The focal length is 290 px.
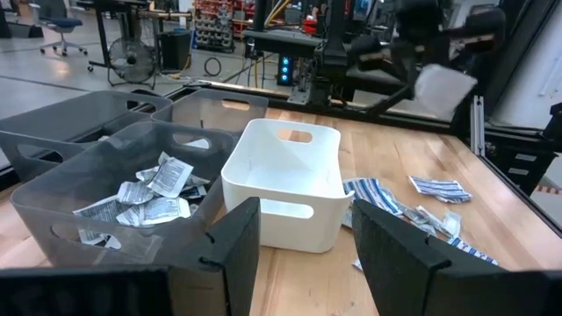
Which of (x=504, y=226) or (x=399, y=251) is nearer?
(x=399, y=251)

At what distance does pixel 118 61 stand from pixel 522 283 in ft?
13.470

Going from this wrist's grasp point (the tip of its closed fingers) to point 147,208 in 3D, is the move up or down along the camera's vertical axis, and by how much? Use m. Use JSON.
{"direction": "down", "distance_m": 0.032}

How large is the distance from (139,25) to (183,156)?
12.275 ft

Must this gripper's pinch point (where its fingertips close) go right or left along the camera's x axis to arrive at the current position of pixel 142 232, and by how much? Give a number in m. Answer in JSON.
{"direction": "left", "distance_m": 0.127}

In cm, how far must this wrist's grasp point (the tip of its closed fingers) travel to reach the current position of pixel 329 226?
19.8

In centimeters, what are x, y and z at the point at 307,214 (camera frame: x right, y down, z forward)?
(2.6, 5.9, 31.0)

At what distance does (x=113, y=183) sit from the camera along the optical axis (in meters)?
0.350

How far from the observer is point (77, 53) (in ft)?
13.399

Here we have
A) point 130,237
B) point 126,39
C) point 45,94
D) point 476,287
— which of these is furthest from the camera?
point 126,39

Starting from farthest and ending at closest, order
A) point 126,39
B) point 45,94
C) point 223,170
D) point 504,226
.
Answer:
1. point 126,39
2. point 45,94
3. point 504,226
4. point 223,170

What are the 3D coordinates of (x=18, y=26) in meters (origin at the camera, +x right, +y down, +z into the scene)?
(-3.842, -1.943, 4.095)

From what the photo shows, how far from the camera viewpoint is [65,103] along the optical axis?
0.439m

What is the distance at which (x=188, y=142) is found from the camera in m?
0.441

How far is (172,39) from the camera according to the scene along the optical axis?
3.479 meters

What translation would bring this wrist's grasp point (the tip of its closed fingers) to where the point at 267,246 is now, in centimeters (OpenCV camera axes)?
(-2.8, 7.8, 21.3)

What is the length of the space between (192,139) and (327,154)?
210 millimetres

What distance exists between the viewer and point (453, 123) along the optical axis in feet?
2.358

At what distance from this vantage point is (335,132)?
43.2cm

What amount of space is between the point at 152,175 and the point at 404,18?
1.155 ft

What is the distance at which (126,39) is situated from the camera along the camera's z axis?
10.942 feet

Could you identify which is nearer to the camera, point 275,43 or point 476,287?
point 476,287

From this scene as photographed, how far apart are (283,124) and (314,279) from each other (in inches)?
9.44

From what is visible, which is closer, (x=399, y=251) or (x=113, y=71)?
(x=399, y=251)

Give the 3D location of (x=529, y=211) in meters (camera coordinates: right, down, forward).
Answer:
(0.382, 0.080, 0.436)

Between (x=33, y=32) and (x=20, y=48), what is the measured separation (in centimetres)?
30.0

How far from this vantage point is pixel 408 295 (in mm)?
68
